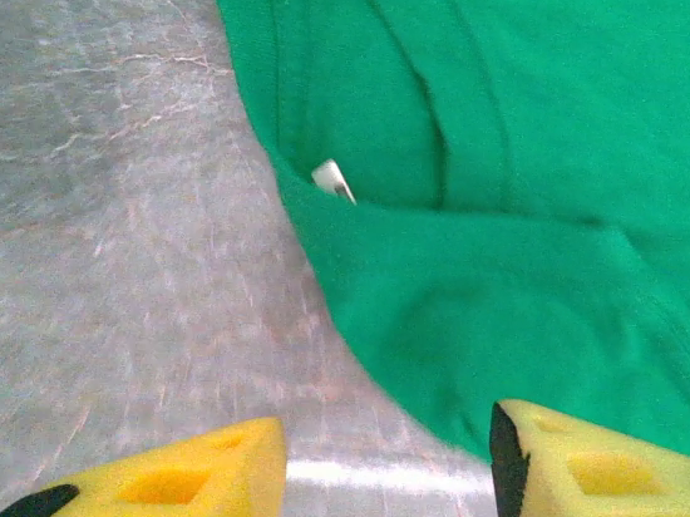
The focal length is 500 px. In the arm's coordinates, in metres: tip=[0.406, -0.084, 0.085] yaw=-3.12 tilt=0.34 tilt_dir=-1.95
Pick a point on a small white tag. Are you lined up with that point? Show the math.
Small white tag: at (333, 177)
Going straight down, the gripper lands at: (359, 323)
Offset right in the image ≈ -0.008 m
Offset up in the image ≈ 0.047 m
Image right, in the arm's axes = (cos(yaw), sin(yaw)) = (cos(-3.12), sin(-3.12)) = (-1.000, -0.022)
Image up, in the arm's axes = (-sin(yaw), cos(yaw)) = (0.022, -1.000)
Move = offset right × image right + offset up × image up = -0.008 × (-1.000, -0.022) + 0.047 × (0.022, -1.000) = (0.009, -0.047) m
Goal = tip + move = (0.406, -0.084) + (0.009, -0.047) = (0.415, -0.131) m
Length of the move = √(0.009² + (-0.047)²) = 0.048 m
Lined up (within 0.02 m)? 0.048 ≥ 0.02, so no
